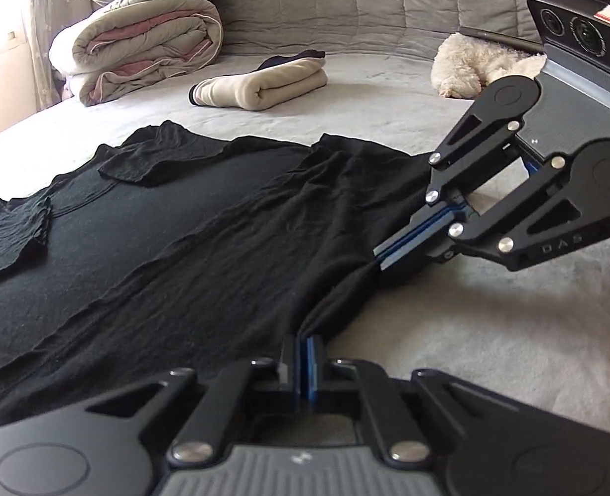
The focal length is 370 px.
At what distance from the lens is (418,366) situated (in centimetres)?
15.6

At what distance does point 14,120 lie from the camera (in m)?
1.704

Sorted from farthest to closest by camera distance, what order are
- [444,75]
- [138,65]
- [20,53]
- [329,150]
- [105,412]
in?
[20,53], [138,65], [444,75], [329,150], [105,412]

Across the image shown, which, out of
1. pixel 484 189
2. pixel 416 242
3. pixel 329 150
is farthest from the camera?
pixel 329 150

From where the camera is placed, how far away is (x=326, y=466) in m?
0.055

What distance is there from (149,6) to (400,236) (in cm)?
110.7

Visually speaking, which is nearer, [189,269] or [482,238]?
[482,238]

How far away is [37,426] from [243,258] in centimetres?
17.5

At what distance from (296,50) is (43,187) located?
2.620ft

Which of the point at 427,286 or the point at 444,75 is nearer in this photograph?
the point at 427,286

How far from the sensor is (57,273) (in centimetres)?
23.7

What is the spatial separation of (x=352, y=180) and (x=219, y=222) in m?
0.108

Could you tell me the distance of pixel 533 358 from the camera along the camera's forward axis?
0.485ft

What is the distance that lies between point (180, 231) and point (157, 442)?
0.700 ft

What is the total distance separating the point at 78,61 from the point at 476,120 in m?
1.048

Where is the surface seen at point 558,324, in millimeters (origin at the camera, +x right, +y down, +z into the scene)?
(135, 40, 161)

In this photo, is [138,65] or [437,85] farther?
[138,65]

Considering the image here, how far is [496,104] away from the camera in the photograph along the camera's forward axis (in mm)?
188

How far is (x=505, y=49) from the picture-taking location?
51.0cm

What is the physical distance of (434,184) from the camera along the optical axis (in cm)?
19.2

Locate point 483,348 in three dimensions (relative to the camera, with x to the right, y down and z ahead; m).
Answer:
(0.085, 0.047, 0.158)

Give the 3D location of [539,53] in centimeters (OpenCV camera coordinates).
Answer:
(39.0, -32.6, 46.4)

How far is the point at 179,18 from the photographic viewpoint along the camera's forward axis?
0.943 m
